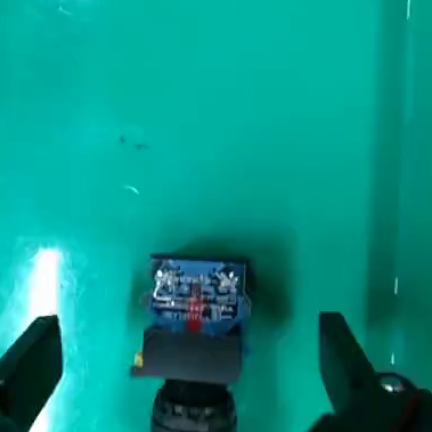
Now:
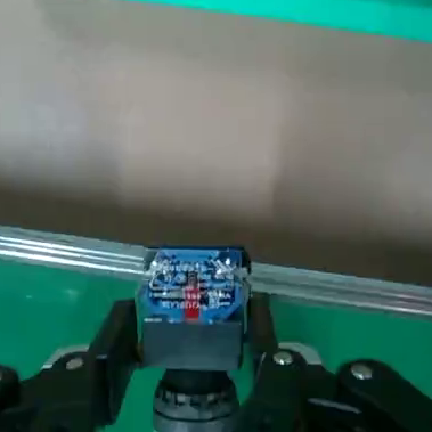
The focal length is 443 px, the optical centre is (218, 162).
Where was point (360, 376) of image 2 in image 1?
on the gripper
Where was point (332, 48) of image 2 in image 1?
out of view
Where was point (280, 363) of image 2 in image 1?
on the gripper
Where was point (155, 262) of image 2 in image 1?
moved
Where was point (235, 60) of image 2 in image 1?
out of view
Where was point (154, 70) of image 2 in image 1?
out of view
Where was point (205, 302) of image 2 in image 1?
moved
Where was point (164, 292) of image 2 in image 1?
moved
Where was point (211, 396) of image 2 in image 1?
moved
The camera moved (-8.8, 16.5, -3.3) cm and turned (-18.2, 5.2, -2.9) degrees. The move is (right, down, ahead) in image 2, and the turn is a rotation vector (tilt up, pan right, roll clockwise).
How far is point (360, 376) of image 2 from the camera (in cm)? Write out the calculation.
In image 1: it moves with the camera, so can't triangulate
Depth by eye ≈ 9.9 cm
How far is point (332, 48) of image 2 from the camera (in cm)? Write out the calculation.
In image 1: out of view, so can't triangulate
Depth by eye ≈ 23.4 cm
